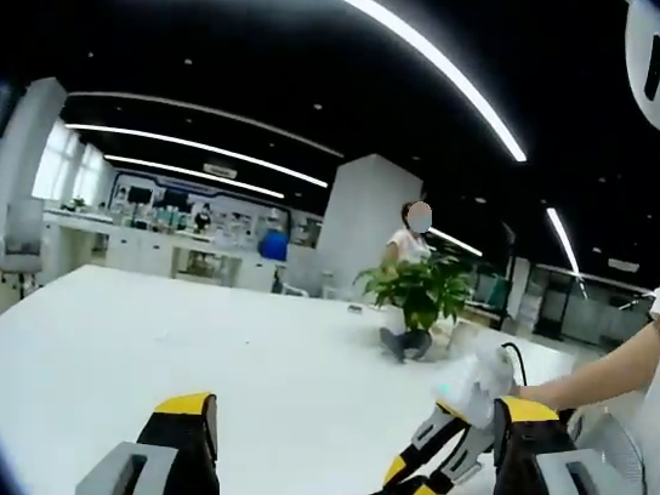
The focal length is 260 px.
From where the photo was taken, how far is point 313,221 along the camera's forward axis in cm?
350.5

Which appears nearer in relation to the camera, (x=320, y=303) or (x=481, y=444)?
(x=481, y=444)

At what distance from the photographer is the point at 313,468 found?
0.770 ft

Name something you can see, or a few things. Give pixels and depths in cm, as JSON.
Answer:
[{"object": "potted green plant", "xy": [420, 291], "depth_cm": 72.6}]

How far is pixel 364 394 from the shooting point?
45.1 centimetres

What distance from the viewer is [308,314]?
0.947 meters

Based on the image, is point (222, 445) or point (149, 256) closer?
point (222, 445)

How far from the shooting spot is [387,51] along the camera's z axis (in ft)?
3.780

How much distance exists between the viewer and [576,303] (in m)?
2.525

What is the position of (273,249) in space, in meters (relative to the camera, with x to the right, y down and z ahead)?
(-0.524, 0.013, 2.347)

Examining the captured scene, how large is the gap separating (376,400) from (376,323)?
0.588m

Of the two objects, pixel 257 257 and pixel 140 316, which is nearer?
pixel 140 316

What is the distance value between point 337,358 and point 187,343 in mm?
372

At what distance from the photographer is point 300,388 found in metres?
0.432

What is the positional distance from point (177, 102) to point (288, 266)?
1.877m

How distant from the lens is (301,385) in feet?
1.471

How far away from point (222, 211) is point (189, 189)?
550 mm

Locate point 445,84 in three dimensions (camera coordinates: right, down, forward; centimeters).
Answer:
(69.7, -107.0, 128.0)
